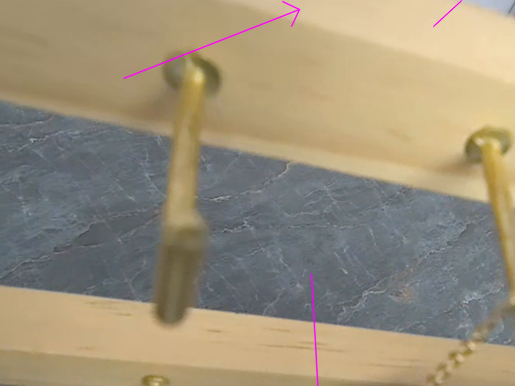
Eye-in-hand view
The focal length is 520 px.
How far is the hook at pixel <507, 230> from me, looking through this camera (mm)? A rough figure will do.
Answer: 62
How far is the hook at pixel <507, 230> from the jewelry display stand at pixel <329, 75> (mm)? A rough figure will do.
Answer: 29
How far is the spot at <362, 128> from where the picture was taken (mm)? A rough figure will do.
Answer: 74
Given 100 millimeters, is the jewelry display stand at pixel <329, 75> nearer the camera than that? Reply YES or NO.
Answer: YES
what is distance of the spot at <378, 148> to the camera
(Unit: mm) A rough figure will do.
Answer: 76
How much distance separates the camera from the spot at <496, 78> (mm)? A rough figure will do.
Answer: 67
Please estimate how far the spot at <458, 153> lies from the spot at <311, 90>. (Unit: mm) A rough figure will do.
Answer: 23
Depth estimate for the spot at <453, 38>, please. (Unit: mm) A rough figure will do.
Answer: 69
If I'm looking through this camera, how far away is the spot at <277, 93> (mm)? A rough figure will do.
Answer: 71
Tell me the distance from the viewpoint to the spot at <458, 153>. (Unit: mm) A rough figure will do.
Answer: 75
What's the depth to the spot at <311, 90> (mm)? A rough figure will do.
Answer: 71
